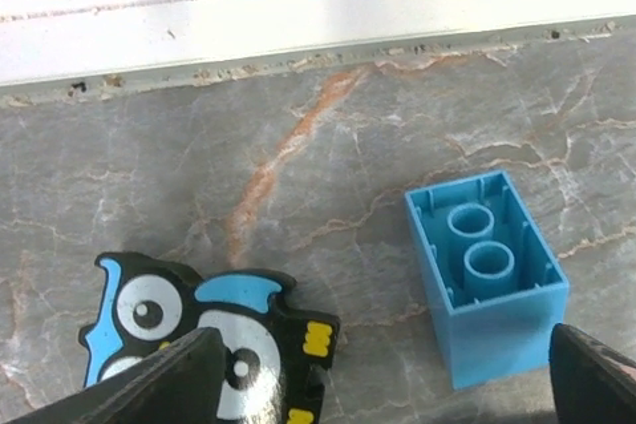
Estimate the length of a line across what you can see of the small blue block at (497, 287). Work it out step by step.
Actual size ≈ 5.9 cm
Opposite edges: (471, 177), (517, 372)
Size in pixels = √((517 − 471)² + (372 − 177)²) = 200 px
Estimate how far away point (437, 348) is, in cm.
18.0
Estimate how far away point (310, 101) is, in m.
0.176
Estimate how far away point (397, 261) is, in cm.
17.8
